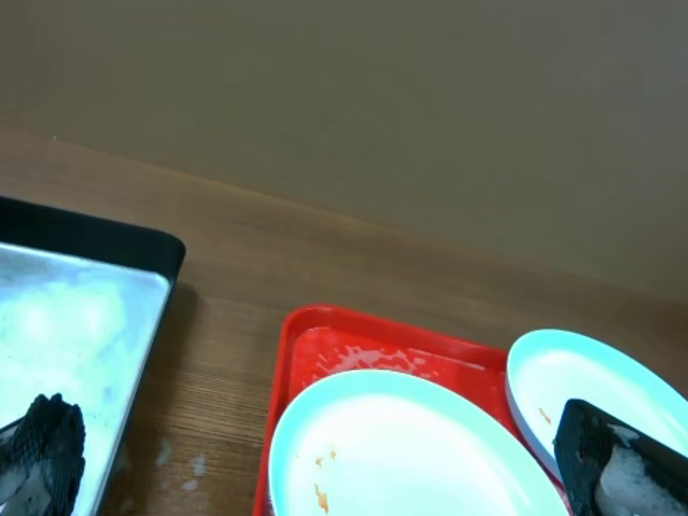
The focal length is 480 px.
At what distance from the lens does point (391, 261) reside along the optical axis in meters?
0.558

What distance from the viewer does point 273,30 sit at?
51.3 cm

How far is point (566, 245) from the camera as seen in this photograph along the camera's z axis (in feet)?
2.253

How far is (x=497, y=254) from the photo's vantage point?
2.219ft

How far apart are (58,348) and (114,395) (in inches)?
2.11

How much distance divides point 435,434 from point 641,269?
543 millimetres

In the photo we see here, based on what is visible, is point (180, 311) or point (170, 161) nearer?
point (180, 311)

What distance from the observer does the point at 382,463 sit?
0.303 metres

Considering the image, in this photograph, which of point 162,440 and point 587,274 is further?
point 587,274

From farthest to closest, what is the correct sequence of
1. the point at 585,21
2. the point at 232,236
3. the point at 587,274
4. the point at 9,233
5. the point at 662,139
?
1. the point at 587,274
2. the point at 662,139
3. the point at 585,21
4. the point at 232,236
5. the point at 9,233

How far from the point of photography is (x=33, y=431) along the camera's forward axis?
0.076 metres

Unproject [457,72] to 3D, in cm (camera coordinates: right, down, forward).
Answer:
(12.9, -21.1, 55.2)

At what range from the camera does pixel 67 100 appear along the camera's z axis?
0.534 m

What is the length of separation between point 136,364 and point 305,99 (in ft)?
1.199

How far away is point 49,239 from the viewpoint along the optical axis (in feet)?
1.202

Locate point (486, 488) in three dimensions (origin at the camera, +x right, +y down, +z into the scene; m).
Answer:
(0.093, 0.150, 0.316)

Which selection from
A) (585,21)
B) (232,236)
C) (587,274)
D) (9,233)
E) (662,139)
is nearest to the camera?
(9,233)

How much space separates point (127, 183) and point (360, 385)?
35.0cm

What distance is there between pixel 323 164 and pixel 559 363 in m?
0.342

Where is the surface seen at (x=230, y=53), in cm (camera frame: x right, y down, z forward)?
(-12.6, -22.6, 52.2)

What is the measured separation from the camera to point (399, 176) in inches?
24.06

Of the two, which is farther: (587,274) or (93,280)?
(587,274)

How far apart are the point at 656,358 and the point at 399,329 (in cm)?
34.3
